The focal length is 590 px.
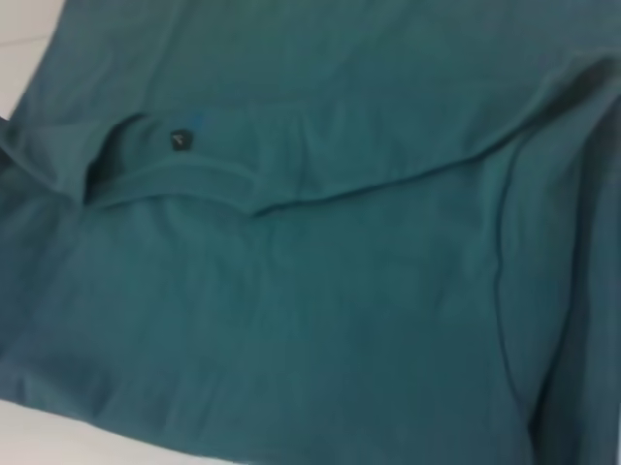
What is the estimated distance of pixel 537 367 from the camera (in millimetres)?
243

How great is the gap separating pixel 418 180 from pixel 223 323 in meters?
0.132

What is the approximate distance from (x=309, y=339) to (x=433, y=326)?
0.064 metres

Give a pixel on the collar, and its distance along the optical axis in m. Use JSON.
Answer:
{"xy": [164, 170], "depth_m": 0.411}

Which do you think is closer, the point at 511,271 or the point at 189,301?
the point at 511,271

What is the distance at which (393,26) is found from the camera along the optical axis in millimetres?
369

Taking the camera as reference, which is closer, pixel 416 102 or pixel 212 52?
pixel 416 102

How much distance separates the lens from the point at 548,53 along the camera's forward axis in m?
0.309

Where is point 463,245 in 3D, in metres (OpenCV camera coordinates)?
(0.070, 0.005, 0.280)

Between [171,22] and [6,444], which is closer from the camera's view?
[6,444]

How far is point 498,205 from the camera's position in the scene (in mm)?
281

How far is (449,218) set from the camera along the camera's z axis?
0.952ft

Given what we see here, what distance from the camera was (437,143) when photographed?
1.022 feet

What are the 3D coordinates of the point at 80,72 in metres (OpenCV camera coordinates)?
(-0.211, -0.146, 0.531)

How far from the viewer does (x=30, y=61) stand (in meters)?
0.614

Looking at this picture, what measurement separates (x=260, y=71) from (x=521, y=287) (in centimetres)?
24.5

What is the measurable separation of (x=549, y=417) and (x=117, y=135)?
354 millimetres

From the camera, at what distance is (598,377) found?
23.1cm
